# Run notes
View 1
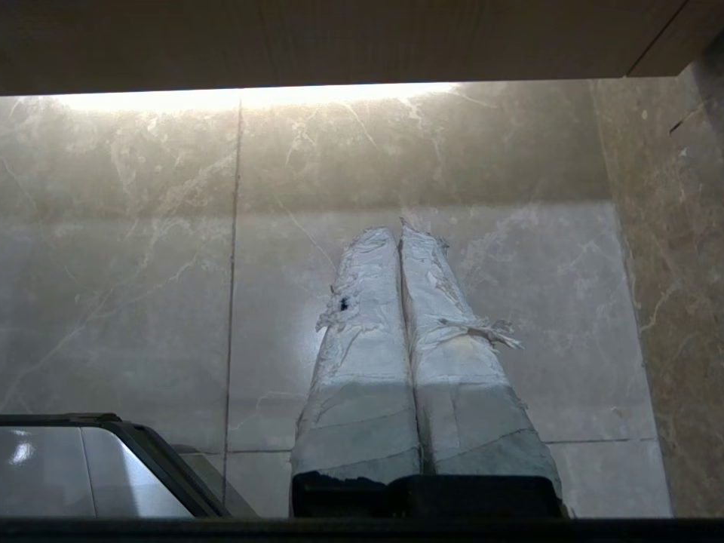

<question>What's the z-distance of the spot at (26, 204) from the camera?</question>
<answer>71.7cm.</answer>
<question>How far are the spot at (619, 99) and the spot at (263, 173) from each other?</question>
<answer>52.5cm.</answer>
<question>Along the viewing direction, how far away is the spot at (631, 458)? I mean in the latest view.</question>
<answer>62.2cm.</answer>
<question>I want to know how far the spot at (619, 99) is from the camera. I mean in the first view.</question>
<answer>68.3cm.</answer>
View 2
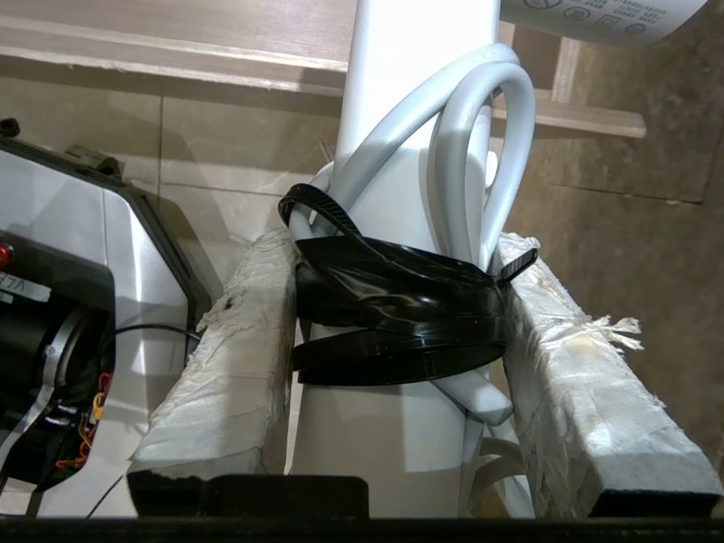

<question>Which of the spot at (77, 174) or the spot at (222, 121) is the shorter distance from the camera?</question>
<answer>The spot at (77, 174).</answer>
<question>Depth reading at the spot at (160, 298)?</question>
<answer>57.5cm.</answer>
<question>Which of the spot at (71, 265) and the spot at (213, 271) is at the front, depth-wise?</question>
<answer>The spot at (71, 265).</answer>
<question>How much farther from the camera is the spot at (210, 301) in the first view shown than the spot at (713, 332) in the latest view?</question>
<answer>29.9cm.</answer>
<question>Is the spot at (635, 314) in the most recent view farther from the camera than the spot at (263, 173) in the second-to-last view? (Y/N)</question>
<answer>N.</answer>
